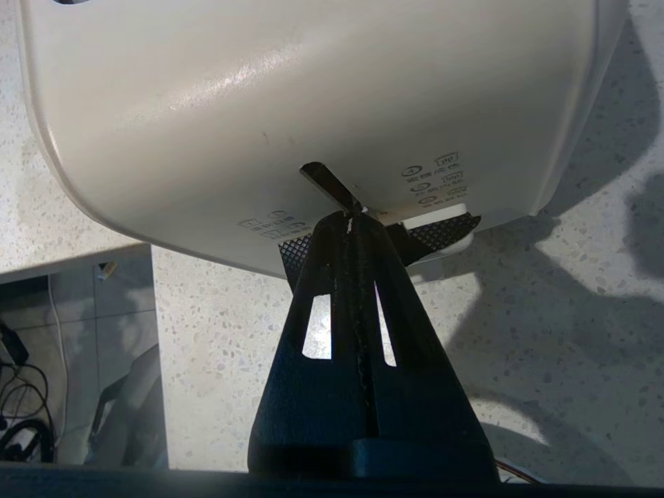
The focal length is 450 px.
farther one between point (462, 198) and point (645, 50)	point (645, 50)
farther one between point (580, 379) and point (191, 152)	point (580, 379)
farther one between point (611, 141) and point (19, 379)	point (19, 379)
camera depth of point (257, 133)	0.088 metres
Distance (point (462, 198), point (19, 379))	1.769 metres
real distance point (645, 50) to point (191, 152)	0.221 metres
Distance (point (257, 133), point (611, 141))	0.191 metres
